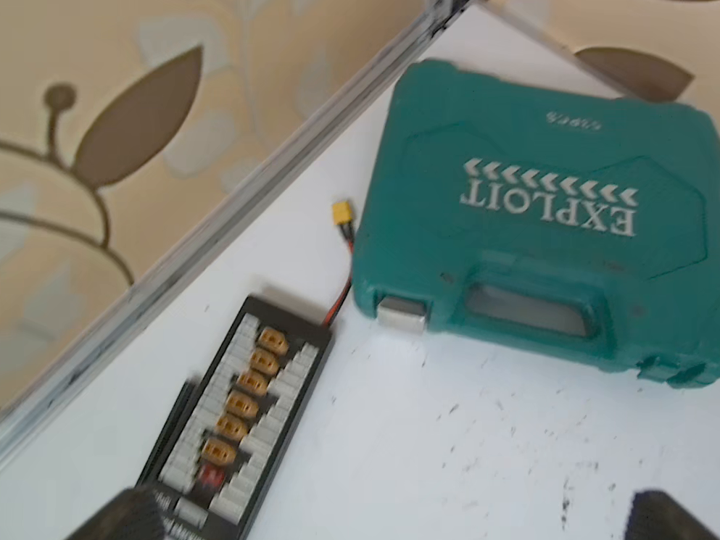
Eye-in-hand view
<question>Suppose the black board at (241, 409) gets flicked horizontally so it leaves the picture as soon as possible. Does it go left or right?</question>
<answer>Left</answer>
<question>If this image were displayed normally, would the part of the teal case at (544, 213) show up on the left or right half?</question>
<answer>Right</answer>
